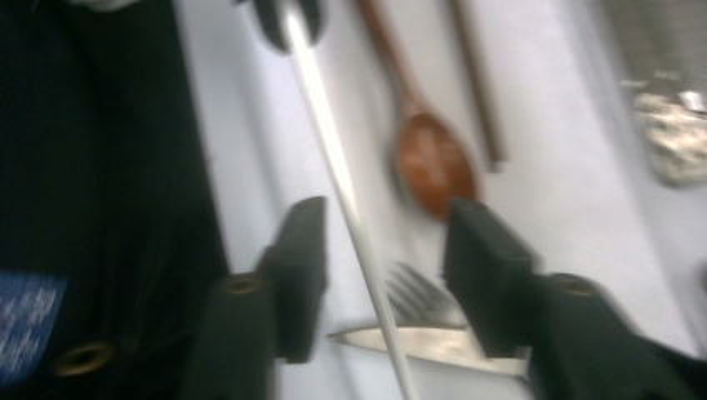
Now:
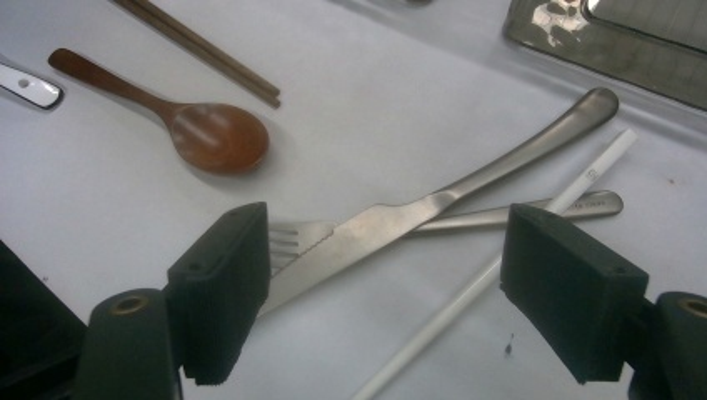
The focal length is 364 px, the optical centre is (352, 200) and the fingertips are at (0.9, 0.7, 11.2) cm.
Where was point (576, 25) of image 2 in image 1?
out of view
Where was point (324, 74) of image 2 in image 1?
[550, 175]
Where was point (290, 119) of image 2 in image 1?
[498, 193]
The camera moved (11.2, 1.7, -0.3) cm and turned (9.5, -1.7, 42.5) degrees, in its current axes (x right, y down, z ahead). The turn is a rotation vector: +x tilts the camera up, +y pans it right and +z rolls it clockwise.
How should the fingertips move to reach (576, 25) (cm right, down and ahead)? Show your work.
Match in image 1: out of view, so can't triangulate
Depth ≈ 19.7 cm
Right of the camera ≈ 12.2 cm
Down from the camera ≈ -9.6 cm
From the fingertips = (right, down, depth) − fingertips = (12.2, -9.6, 19.7) − (0.9, 0.7, 11.2) = (11.3, -10.3, 8.5) cm
Between the fingers? no
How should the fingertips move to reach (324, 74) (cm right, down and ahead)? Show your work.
Match in image 1: (550, 175)
Lens distortion: small
With the camera's turn undone = (550, 175) rotated by (-9.5, 1.7, -42.5) degrees = (510, 101)
Shift in x = 510 − 324 = 186 px
Pixels from centre = 510 − 352 = 158 px
Depth = (focal length × move right − pixels from centre × move ahead) / shift = (364 × 11.2 − 158 × (-0.3)) / 186 = (4076.8 − (-47.4)) / 186 = 4124.2 / 186 = 22.2 cm
Right of the camera = (x − centre x) × depth / focal length = (324 − 352) × 22.2 / 364 = -1.7 cm
Down from the camera = (y − centre y) × depth / focal length = (74 − 200) × 22.2 / 364 = -7.7 cm
From the fingertips = (right, down, depth) − fingertips = (-1.7, -7.7, 22.2) − (0.9, 0.7, 11.2) = (-2.6, -8.4, 11.0) cm
Between the fingers? no
